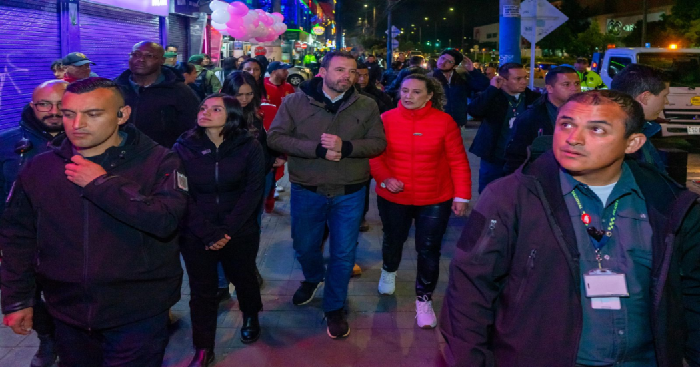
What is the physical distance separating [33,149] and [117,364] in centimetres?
166

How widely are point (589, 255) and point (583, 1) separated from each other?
57.8 metres

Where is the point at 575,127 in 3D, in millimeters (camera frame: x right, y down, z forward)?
(859, -214, 2166)

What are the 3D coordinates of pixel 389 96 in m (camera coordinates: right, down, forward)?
(0.57, -1.25, 8.17)

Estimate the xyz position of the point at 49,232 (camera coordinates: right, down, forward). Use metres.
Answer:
(-1.38, 0.22, 2.60)

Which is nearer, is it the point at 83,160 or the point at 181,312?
the point at 83,160

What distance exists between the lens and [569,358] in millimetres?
2033

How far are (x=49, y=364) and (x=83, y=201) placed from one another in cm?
196

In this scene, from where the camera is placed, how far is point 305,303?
4.97m

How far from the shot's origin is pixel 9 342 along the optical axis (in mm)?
4207

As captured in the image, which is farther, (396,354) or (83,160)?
(396,354)

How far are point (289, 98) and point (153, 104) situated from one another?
1386mm

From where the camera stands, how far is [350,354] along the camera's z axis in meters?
4.12

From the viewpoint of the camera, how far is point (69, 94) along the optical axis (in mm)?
2588

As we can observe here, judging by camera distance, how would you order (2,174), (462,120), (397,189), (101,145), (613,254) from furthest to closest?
(462,120)
(397,189)
(2,174)
(101,145)
(613,254)

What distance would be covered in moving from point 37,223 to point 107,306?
51 centimetres

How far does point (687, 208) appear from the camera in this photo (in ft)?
6.72

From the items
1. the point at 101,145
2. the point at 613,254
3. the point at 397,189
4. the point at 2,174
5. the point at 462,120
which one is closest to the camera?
the point at 613,254

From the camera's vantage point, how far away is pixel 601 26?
162 feet

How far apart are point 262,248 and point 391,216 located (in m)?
2.27

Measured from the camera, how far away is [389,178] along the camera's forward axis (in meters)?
4.46

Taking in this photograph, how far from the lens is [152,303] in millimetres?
2736

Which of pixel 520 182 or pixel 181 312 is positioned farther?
pixel 181 312
